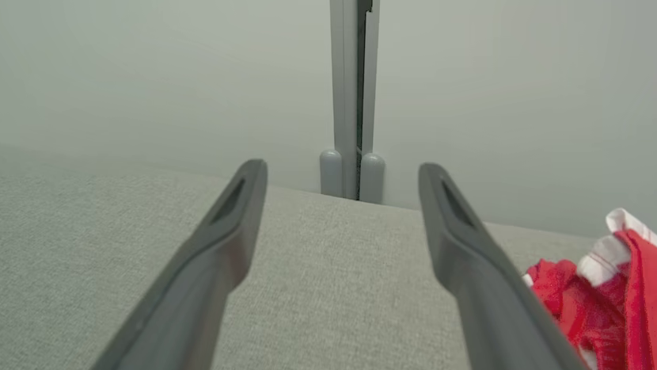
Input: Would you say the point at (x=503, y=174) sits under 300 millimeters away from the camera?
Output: no
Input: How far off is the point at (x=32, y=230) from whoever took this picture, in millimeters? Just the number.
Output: 332
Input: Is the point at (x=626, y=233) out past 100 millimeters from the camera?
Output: yes
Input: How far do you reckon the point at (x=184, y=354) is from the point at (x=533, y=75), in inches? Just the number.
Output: 21
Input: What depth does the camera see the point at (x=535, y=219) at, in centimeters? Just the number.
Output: 62
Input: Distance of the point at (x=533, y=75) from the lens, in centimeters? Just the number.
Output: 49
